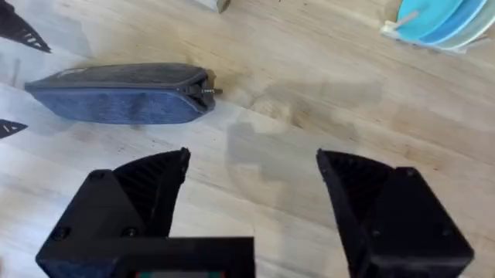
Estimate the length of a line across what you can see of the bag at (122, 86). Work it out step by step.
True span ≈ 8.7 cm
Edge pixels: (122, 64), (123, 123)
Apparent span = √((123 - 122)² + (123 - 64)²) = 59 px
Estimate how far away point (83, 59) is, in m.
0.44
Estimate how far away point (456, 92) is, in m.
0.44
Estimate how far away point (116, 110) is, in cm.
37.5
